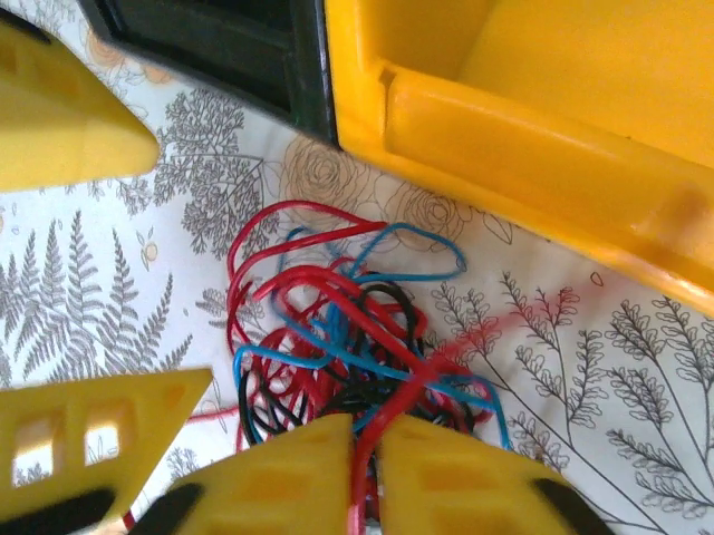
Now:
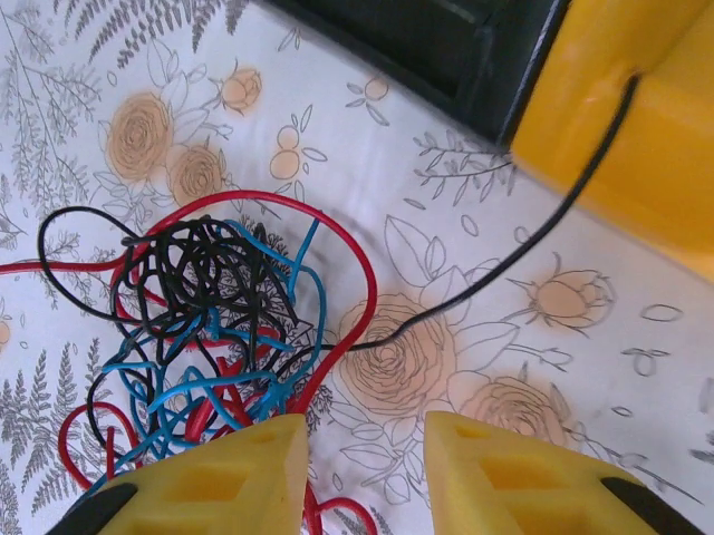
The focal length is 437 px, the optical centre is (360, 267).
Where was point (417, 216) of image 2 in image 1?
hidden
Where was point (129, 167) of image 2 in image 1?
[107, 55]
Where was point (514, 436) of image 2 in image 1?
on the gripper
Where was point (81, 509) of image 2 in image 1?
on the gripper
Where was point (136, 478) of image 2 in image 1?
on the gripper
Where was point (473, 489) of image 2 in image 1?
on the gripper
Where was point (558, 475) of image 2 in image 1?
on the gripper
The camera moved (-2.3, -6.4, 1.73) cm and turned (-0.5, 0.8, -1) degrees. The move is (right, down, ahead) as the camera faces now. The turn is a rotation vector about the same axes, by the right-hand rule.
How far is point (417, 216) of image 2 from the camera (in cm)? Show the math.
Match in image 1: hidden, so can't triangulate
Depth by eye ≈ 13.8 cm
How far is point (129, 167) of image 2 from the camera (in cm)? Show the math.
Match in image 1: (107, 55)
Lens distortion: small
Corrected for the turn = (107, 55) rotated by (0.5, -0.8, 1) degrees = (101, 44)
Disparity in y = 44 - 167 = -123 px
Pixels from centre = 44 - 267 = -223 px
Depth = (focal length × move down - pixels from centre × move ahead) / disparity = (437 × (-6.4) - (-223) × 1.73) / (-123) = (-2796.8 - (-385.79)) / (-123) = -2411.01 / (-123) = 19.6 cm
